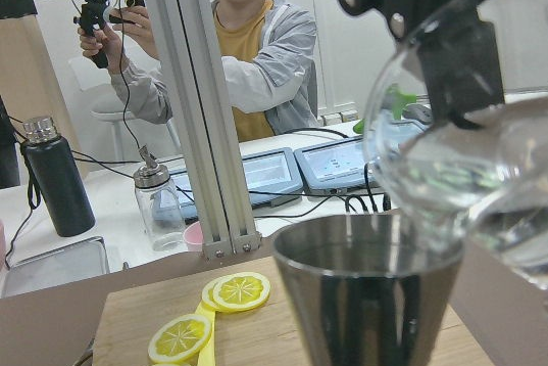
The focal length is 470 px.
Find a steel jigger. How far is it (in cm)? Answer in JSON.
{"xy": [362, 306], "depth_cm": 10.1}
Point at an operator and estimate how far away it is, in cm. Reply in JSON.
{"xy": [246, 40], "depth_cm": 135.0}
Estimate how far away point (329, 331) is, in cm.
10.6
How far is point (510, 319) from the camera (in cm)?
43.2
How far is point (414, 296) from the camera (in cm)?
10.5
